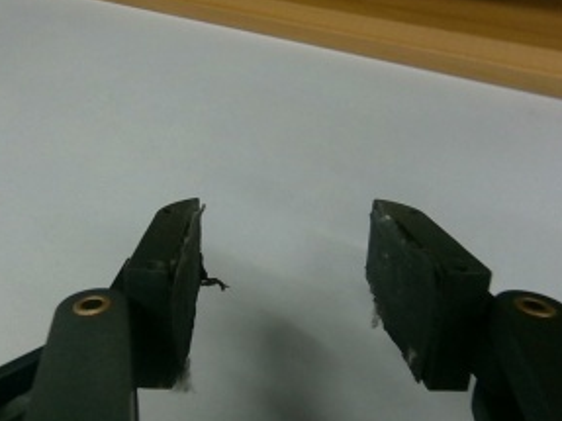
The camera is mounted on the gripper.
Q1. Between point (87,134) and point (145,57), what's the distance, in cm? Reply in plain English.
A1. Between point (87,134) and point (145,57), the distance is 6.1 centimetres.

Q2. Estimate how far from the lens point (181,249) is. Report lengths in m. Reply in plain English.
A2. Point (181,249) sits 0.076 metres from the camera.

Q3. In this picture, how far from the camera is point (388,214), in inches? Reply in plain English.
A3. The z-distance from the camera to point (388,214) is 3.6 inches.

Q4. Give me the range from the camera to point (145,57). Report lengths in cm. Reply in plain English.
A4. The distance between the lens and point (145,57) is 22.1 centimetres.

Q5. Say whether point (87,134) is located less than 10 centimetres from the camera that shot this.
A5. nope

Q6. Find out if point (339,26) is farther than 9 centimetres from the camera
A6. yep

